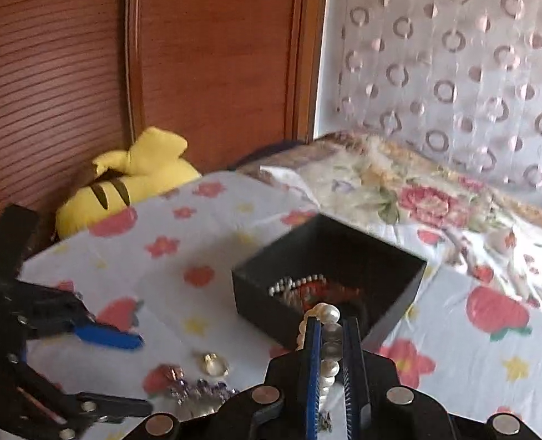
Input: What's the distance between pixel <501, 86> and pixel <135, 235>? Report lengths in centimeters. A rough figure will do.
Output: about 195 centimeters
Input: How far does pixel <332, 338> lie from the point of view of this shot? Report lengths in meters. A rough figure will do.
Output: about 0.12 meters
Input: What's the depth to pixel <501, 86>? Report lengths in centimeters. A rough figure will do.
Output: about 149 centimeters
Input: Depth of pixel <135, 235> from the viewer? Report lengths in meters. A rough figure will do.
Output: about 0.44 meters
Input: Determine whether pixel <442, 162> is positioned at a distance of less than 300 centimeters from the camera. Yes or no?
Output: yes
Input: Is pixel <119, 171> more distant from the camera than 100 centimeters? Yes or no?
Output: no
